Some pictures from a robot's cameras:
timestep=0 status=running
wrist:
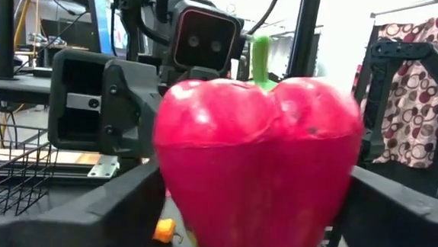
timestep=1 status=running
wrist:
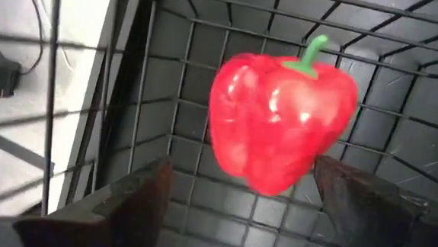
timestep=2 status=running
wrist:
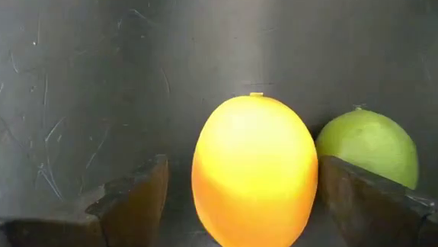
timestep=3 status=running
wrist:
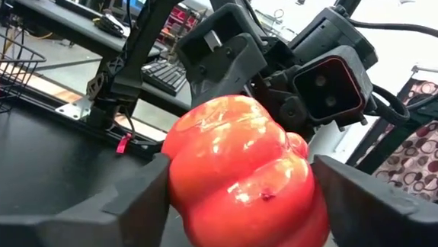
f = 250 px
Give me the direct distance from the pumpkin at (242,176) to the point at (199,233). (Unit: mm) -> Roughly 25 mm in a straight line.
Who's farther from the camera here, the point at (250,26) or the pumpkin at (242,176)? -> The point at (250,26), it's more distant.
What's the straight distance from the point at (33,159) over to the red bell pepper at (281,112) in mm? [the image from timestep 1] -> It comes to 220 mm.
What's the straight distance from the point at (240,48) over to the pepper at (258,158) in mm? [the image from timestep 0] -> Just about 155 mm.
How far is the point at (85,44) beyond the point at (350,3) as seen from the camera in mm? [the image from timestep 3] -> 365 mm more distance.
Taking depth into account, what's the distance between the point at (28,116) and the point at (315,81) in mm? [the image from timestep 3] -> Approximately 535 mm.
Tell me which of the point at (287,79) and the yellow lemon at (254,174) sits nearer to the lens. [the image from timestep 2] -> The yellow lemon at (254,174) is nearer.
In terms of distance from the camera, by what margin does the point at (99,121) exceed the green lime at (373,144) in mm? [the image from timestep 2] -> About 38 mm further away.
